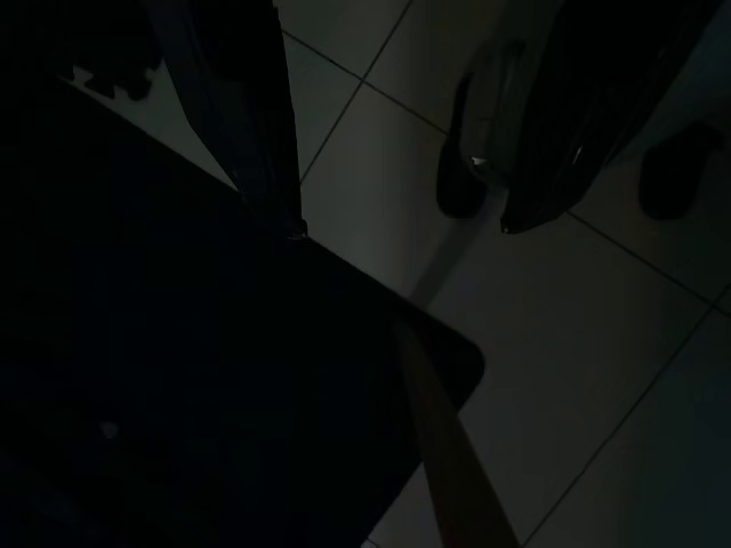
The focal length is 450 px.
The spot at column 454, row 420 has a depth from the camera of 430 mm.
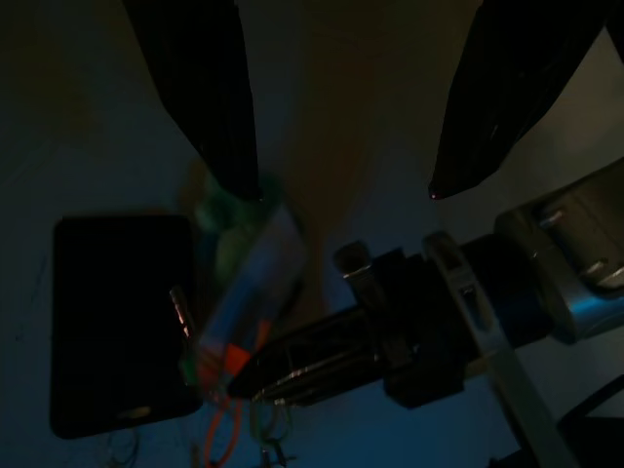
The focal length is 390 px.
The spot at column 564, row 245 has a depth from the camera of 152 mm.
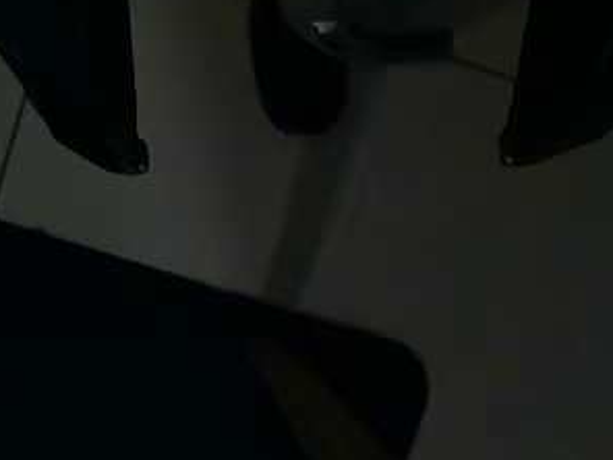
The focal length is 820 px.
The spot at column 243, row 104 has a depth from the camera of 651 mm.
